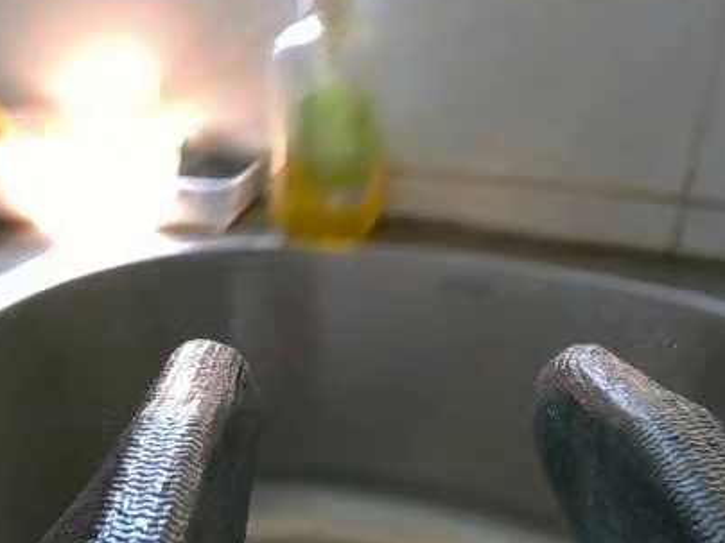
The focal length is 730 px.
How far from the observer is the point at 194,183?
45.9cm

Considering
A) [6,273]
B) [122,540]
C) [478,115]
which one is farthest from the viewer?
[478,115]

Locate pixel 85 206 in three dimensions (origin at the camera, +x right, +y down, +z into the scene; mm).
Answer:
(-183, -43, 478)

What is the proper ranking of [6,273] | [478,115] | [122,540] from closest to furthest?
[122,540] < [6,273] < [478,115]

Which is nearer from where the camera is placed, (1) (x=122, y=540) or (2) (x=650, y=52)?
(1) (x=122, y=540)

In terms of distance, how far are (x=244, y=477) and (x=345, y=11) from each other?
377mm

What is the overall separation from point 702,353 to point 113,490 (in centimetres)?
39.2

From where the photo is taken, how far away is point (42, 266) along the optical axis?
406 mm

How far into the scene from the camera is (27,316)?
36.5 cm

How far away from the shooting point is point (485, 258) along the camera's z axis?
17.59 inches

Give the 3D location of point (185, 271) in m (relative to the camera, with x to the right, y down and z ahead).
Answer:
(-0.107, 0.000, 0.440)

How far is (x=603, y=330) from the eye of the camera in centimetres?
42.1

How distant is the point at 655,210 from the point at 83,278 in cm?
34.5

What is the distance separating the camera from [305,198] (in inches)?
17.67

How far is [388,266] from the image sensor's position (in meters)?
0.453

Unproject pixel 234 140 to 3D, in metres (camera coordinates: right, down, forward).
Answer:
(-0.093, -0.094, 0.528)

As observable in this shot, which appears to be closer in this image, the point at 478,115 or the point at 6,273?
the point at 6,273

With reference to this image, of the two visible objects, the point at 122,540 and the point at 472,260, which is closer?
the point at 122,540

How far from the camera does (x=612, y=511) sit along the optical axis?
0.263 feet

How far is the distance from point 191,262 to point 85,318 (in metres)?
0.073

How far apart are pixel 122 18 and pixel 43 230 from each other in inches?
6.71

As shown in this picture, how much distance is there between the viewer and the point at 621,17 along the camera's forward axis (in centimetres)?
43.3

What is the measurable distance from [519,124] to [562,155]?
1.30 inches
